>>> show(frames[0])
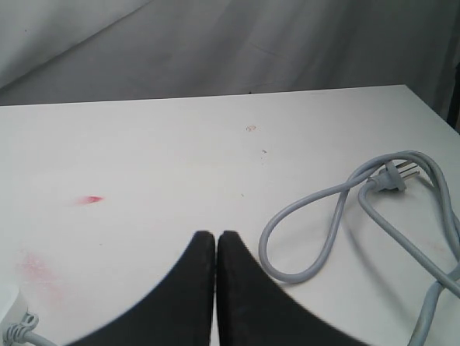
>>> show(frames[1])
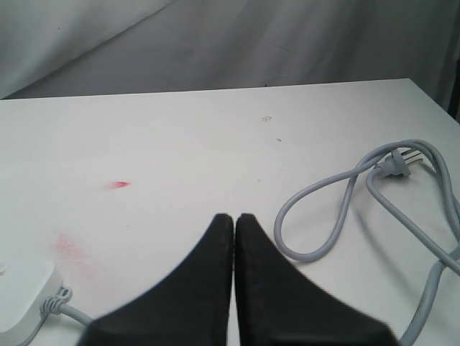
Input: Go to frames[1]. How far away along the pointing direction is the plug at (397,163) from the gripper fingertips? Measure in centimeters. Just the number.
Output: 27
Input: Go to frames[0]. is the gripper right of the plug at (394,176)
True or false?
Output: false
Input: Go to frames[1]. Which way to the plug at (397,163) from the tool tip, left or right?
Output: right
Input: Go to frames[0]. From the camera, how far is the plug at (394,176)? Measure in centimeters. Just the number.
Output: 40
